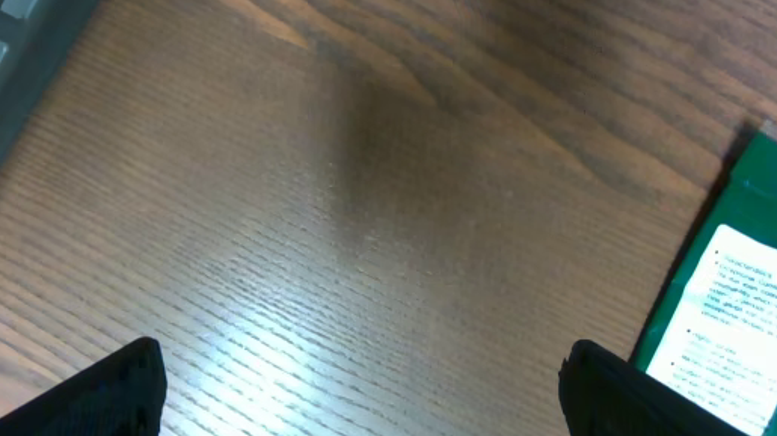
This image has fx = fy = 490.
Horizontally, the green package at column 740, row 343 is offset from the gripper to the right.
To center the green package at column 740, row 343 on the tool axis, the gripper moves 0.158 m right and 0.072 m down.
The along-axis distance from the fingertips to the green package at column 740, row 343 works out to 0.083 m.
